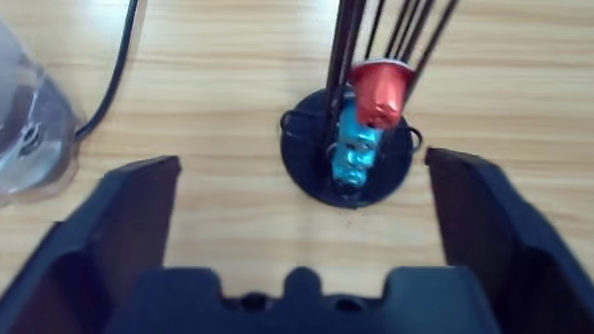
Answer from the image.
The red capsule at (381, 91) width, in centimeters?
2.7
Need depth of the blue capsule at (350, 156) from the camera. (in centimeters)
25.8
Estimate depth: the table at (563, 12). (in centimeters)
39.9
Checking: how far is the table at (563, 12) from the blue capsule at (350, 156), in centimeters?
31.2
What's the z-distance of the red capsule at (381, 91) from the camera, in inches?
7.7
